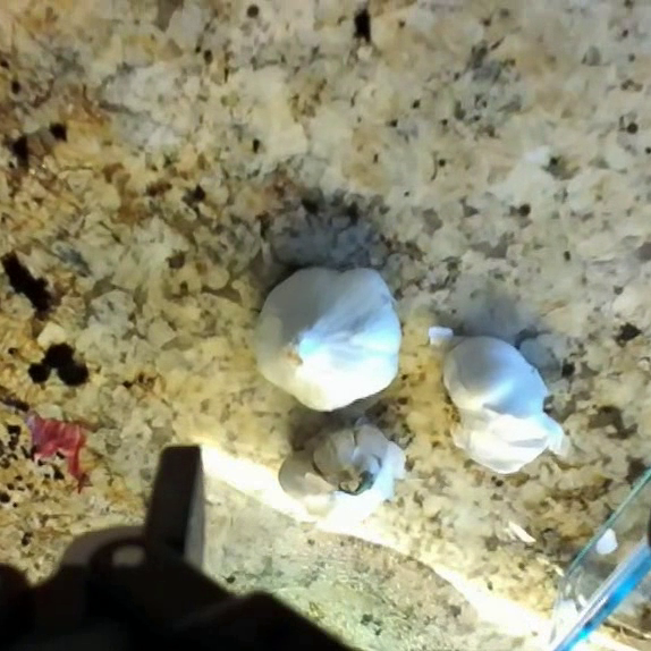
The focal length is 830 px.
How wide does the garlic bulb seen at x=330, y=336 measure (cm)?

Probably around 6.0 centimetres.

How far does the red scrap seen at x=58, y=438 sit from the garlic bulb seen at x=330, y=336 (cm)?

15.7 centimetres

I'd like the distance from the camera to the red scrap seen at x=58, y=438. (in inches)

About 16.0 inches.

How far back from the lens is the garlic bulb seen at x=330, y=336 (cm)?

The camera is 32.8 centimetres from the garlic bulb seen at x=330, y=336.

